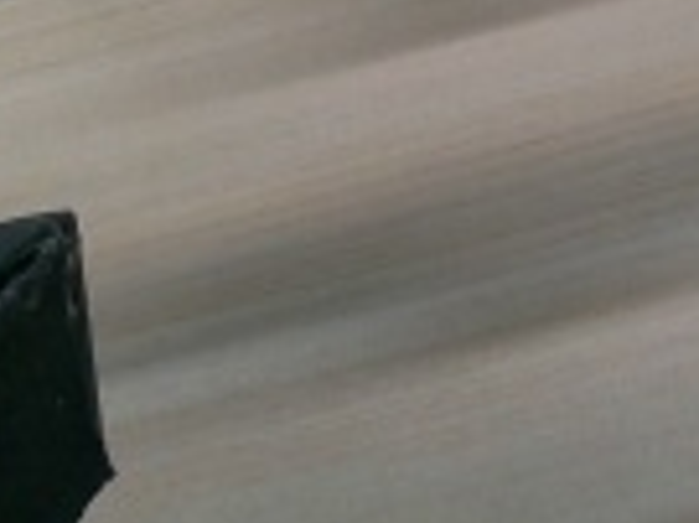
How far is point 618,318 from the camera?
0.145 metres

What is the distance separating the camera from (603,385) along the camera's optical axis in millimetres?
143

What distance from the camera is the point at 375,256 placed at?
0.498 feet

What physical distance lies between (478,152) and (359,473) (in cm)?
4.5

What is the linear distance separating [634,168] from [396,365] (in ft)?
0.137

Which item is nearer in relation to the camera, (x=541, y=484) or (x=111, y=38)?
(x=541, y=484)

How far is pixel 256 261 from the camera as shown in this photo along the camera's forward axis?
154 mm

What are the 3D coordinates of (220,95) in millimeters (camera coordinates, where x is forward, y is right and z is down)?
(161, -17, -23)

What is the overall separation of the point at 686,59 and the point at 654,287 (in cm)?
3.4

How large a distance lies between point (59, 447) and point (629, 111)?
9.2 centimetres

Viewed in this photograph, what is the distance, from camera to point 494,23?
158mm

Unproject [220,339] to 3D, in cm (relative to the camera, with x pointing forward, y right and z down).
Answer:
(15.2, -1.6, 1.0)

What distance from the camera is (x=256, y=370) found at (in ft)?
0.492

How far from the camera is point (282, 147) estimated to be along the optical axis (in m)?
0.158

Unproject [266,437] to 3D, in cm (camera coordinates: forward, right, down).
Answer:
(14.8, -1.0, 2.2)

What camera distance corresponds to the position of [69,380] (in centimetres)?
9.3

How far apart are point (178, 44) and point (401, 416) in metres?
0.062

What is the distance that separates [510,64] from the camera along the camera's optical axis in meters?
0.156
